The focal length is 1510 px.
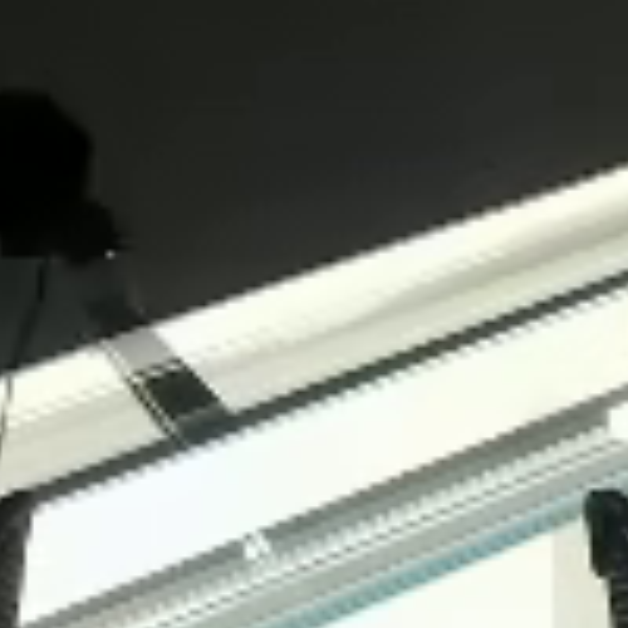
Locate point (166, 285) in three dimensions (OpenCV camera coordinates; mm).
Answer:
(-32, -6, 323)

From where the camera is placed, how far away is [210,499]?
33.9 centimetres

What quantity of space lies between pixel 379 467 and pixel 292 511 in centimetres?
2.3

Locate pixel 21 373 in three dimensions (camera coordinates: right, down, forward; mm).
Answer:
(-61, 13, 318)

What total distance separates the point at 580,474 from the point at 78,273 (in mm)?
135

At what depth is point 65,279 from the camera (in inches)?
12.45

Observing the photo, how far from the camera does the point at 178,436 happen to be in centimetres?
33.3

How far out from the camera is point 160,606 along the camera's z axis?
342mm

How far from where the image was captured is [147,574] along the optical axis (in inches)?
13.35

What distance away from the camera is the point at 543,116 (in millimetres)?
343

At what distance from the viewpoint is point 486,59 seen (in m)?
0.335

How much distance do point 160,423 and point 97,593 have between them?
4.1cm

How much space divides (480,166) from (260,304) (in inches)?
2.33

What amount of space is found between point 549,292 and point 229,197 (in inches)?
3.22

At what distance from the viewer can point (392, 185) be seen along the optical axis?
33.5cm

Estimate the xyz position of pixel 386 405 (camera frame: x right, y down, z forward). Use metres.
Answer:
(0.017, 0.021, 0.348)

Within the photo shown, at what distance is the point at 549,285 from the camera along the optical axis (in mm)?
354

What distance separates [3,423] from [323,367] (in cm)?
7.2
